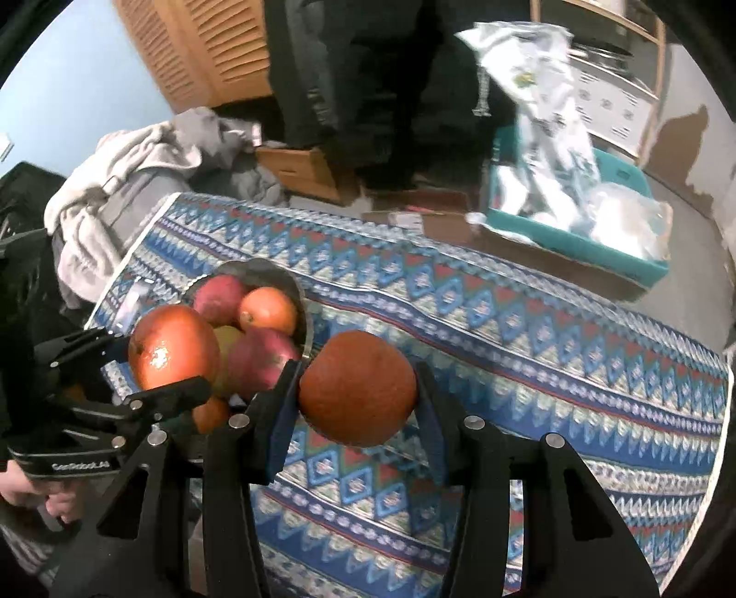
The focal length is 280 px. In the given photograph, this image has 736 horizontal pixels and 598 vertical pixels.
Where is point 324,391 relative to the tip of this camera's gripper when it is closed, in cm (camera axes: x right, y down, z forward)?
(-1.2, -0.4, -3.4)

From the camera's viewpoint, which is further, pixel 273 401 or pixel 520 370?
pixel 520 370

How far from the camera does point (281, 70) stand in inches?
16.93

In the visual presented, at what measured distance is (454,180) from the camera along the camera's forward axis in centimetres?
66.2

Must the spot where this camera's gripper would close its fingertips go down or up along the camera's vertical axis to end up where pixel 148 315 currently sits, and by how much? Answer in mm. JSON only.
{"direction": "up", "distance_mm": 25}

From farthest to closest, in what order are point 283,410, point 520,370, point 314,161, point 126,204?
point 314,161, point 126,204, point 520,370, point 283,410

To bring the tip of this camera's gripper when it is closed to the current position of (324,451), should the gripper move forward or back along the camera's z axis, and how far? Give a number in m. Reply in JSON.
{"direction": "forward", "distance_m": 0.098}

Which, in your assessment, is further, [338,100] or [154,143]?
[154,143]

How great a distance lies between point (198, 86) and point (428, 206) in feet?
2.815

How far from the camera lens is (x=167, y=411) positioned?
0.393 ft

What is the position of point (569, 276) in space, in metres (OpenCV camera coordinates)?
(0.345, -0.034, 0.364)

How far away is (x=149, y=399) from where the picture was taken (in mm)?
114

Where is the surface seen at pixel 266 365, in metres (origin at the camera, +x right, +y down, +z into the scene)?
(-0.074, 0.056, 0.222)

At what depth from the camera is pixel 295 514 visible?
199 millimetres

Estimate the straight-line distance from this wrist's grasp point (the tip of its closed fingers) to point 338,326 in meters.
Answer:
0.169

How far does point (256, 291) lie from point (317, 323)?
0.251ft

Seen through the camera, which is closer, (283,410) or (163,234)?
(283,410)

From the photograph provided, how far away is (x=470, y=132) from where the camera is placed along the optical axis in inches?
16.19

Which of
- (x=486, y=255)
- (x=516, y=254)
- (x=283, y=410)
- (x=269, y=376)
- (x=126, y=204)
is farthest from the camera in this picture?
(x=126, y=204)

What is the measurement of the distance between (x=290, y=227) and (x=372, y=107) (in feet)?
0.835

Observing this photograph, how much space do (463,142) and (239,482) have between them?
0.567 metres

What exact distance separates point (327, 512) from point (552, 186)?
0.523 meters

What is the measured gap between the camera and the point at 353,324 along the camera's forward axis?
282 millimetres

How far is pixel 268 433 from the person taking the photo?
7.4cm

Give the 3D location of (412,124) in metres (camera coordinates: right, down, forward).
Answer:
(0.113, -0.347, 0.487)

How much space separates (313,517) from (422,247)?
0.299m

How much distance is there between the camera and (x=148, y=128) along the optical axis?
44.8 centimetres
